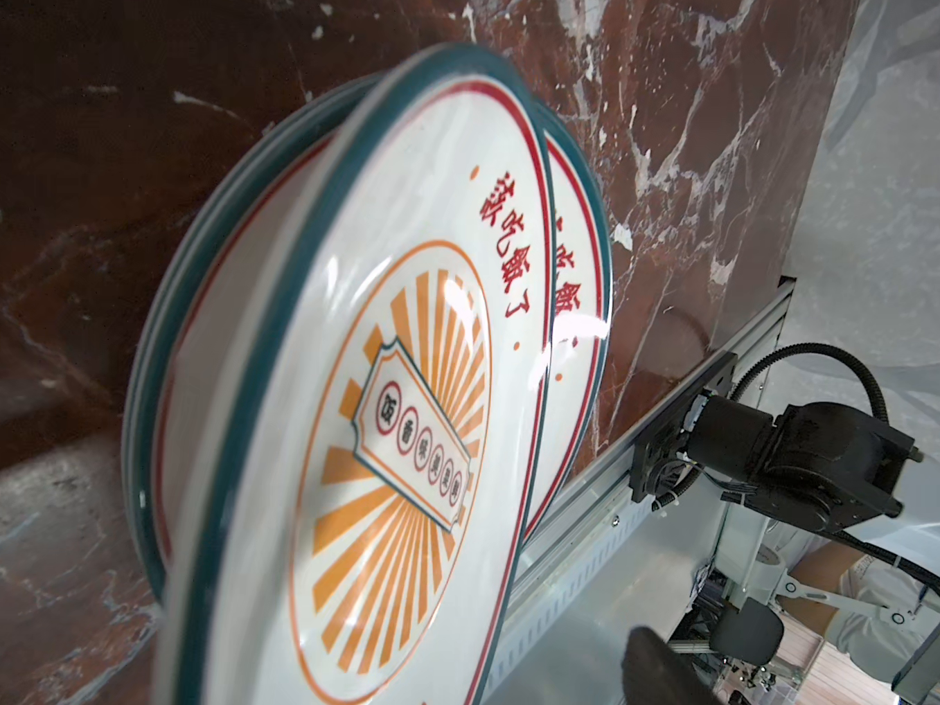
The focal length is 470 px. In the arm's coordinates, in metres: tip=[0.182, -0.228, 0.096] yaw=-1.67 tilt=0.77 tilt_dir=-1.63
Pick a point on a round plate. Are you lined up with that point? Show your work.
Round plate: pixel (415, 519)
Going straight down, the gripper lands at: (256, 467)
Error right in the picture: about 0.025 m
Error up in the picture: about -0.005 m
Picture right, in the arm's axes = (cos(yaw), sin(yaw)) = (cos(-1.67), sin(-1.67)) = (-0.099, -0.995)
Picture up, in the arm's axes = (-sin(yaw), cos(yaw)) = (0.995, -0.099)
Move = error right * picture right + error up * picture up = 0.025 * (-0.099, -0.995) + (-0.005) * (0.995, -0.099) = (-0.007, -0.024) m
New position = tip + move = (0.182, -0.228) + (-0.007, -0.024) = (0.175, -0.252) m
Length of the move = sqrt((-0.007)^2 + (-0.024)^2) = 0.025 m
Lined up (within 0.02 m)? 0.025 >= 0.02, so no
